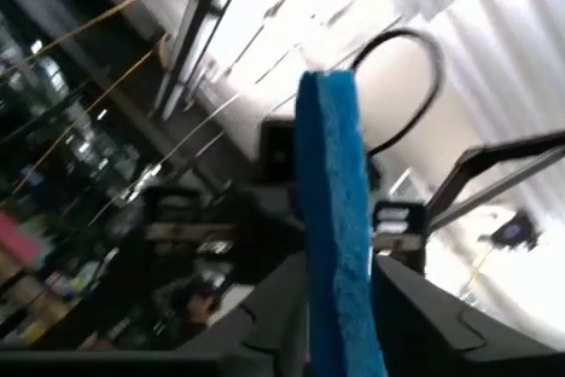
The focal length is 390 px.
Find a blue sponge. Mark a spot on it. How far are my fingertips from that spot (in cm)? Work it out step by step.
Where the fingertips would meet: pixel (344, 272), depth ≈ 11.0 cm
Blue sponge: pixel (331, 169), depth ≈ 10.6 cm
Forward = object depth - fingertip depth = 10.6 - 11.0 = -0.4 cm
Right of the fingertips ≈ -0.4 cm
Down from the fingertips ≈ -2.8 cm
Straight-line distance = √(forward² + right² + down²) = √((-0.4)² + (-0.4)² + (-2.8)²) = 2.9 cm
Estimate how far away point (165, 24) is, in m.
4.081
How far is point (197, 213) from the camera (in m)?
0.244
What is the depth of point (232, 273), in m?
0.228
